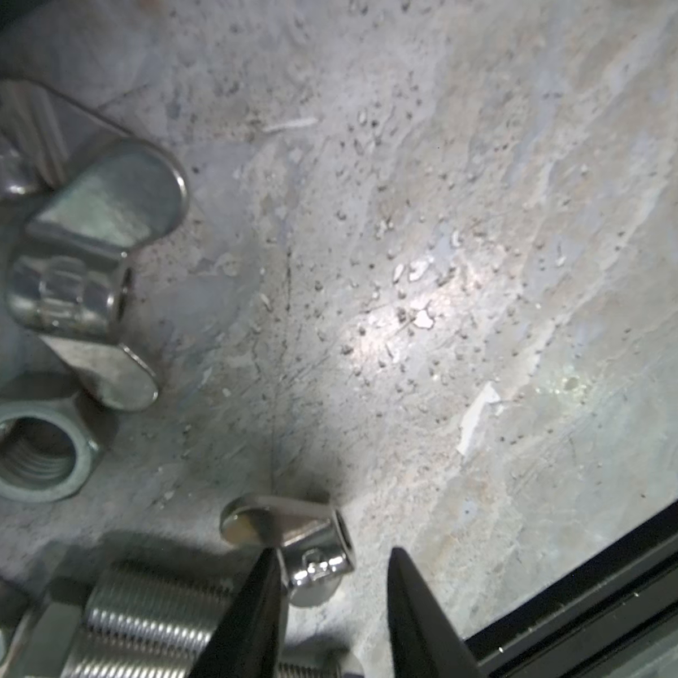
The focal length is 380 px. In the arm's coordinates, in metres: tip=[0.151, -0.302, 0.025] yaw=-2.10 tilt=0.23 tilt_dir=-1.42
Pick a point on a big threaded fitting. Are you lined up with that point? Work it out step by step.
Big threaded fitting: at (146, 617)
Going straight down, the gripper lands at: (327, 556)
Gap right in the picture ~ -0.045 m
Gap up in the picture ~ -0.011 m
Picture right, in the arm's axes = (cos(yaw), sin(yaw)) = (cos(-2.10), sin(-2.10)) = (-0.505, -0.863)
Picture up, in the arm's axes = (-sin(yaw), cos(yaw)) = (0.863, -0.505)
Move = gap right * picture right + gap up * picture up = -0.045 * (-0.505, -0.863) + (-0.011) * (0.863, -0.505) = (0.013, 0.044) m
New position = tip + move = (0.151, -0.302) + (0.013, 0.044) = (0.164, -0.258) m
Length of the move = sqrt(0.013**2 + 0.044**2) = 0.046 m
Lined up (within 0.02 m)? 0.046 >= 0.02, so no
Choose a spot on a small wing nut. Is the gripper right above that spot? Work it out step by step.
Small wing nut: at (312, 548)
Going straight down, the gripper lands at: (327, 556)
Gap right in the picture ~ -0.003 m
Gap up in the picture ~ 0.002 m
Picture right, in the arm's axes = (cos(yaw), sin(yaw)) = (cos(-2.10), sin(-2.10)) = (-0.505, -0.863)
Picture up, in the arm's axes = (-sin(yaw), cos(yaw)) = (0.863, -0.505)
Move = gap right * picture right + gap up * picture up = -0.003 * (-0.505, -0.863) + 0.002 * (0.863, -0.505) = (0.003, 0.002) m
New position = tip + move = (0.151, -0.302) + (0.003, 0.002) = (0.154, -0.300) m
Length of the move = sqrt(0.003**2 + 0.002**2) = 0.004 m
Lined up (within 0.02 m)? 0.004 < 0.02, so yes
